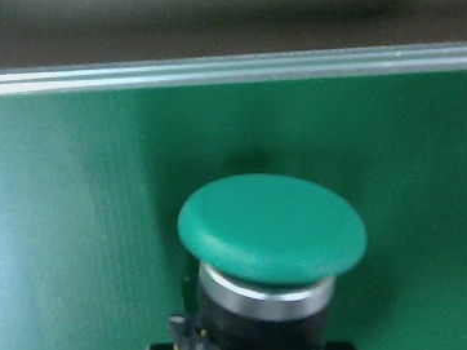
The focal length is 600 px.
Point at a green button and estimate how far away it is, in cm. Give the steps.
Location: (275, 230)
Endpoints: (178, 222), (366, 236)
Size in pixels = √((366 − 178)² + (236 − 222)²) = 189 px
Real size ≈ 4.1 cm
Distance = focal length × real size / size in pixels = 600 × 4.1 / 189 = 13.0 cm
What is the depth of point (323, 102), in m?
0.143
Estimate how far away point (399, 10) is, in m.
0.203
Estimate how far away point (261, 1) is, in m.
0.201
